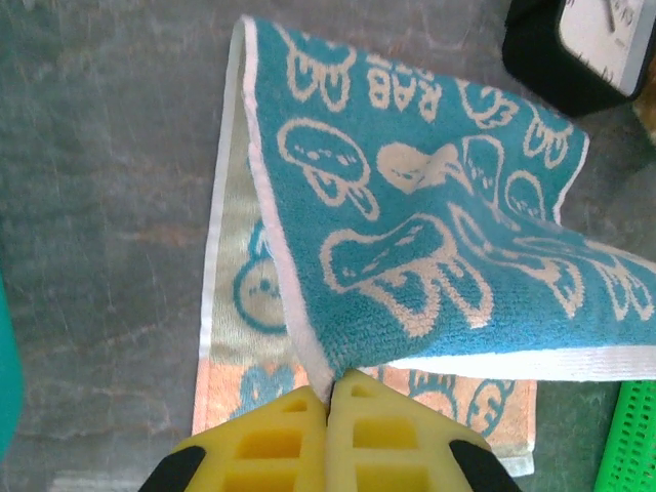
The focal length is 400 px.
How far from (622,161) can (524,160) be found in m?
0.141

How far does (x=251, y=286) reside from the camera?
0.747 feet

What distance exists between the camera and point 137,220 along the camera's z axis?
20.4 centimetres

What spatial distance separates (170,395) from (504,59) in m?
0.312

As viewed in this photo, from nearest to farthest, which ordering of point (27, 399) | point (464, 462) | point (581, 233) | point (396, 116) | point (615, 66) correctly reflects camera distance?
point (464, 462) → point (27, 399) → point (396, 116) → point (615, 66) → point (581, 233)

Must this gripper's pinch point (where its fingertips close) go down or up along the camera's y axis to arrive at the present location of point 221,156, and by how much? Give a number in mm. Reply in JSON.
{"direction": "up", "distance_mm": 84}

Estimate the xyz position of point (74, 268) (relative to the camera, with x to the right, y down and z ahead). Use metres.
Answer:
(-0.121, 0.010, 0.194)

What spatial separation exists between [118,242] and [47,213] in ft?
0.108

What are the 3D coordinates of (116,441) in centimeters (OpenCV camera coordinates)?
(-10.6, 9.9, 20.4)

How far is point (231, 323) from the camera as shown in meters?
0.224

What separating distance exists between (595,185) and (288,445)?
1.191 feet

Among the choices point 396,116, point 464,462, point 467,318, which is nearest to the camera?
point 464,462

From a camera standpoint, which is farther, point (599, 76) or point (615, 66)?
point (615, 66)

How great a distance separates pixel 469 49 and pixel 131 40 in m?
0.217

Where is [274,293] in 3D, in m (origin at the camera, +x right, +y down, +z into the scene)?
(-0.028, 0.027, 0.233)

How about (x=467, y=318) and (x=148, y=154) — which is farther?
(x=148, y=154)

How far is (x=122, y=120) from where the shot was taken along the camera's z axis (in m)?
0.199

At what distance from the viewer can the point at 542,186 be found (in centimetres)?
28.8

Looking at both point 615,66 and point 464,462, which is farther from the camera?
point 615,66

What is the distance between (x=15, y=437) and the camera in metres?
0.188

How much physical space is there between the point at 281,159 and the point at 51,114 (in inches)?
4.31

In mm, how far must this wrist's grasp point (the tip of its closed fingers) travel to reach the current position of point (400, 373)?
187

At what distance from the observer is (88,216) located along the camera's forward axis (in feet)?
0.641

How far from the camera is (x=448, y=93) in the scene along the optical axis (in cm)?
25.7

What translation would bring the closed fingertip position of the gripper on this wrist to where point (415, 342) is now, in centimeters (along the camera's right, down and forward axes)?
(2.1, -1.2, 0.4)

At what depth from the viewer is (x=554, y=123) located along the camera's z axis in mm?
281

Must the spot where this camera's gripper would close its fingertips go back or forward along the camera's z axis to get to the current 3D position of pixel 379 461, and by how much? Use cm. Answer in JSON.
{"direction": "back", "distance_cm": 3.4}
